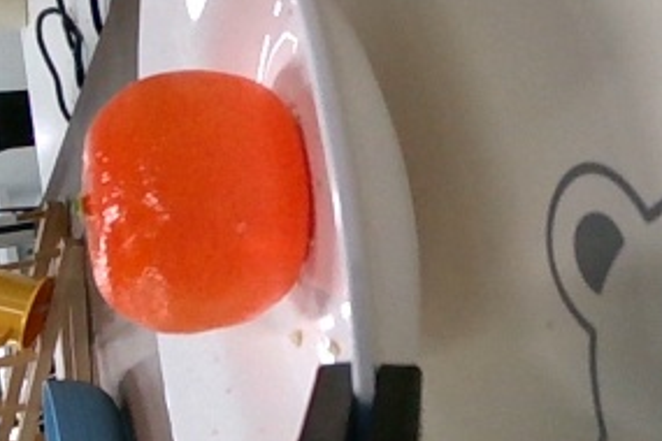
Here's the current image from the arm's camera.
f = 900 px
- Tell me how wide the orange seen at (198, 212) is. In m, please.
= 0.059
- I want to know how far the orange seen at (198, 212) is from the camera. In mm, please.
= 229
